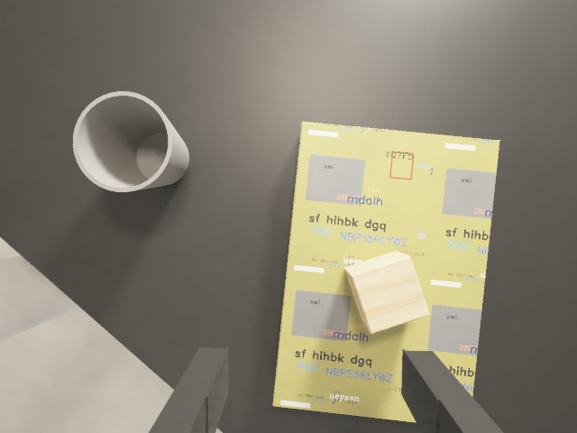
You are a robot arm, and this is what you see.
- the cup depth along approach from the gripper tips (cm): 17.0
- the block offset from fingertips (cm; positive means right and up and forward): (5.5, 0.7, 10.5)
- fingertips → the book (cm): 16.8
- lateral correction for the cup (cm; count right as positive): -14.7
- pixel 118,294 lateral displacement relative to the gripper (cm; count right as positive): -16.5
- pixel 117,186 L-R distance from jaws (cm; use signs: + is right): -13.3
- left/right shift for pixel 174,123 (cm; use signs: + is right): -11.5
